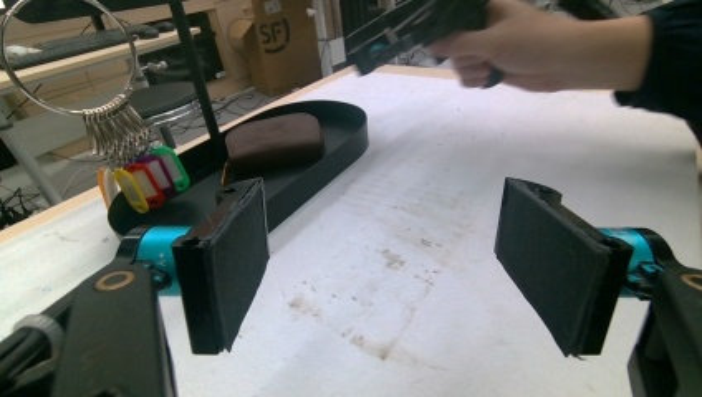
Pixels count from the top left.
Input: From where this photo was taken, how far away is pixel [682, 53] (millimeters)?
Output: 281 mm.
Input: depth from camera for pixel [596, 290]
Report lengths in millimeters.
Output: 70 mm.
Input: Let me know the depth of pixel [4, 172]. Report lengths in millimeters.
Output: 1824 mm.
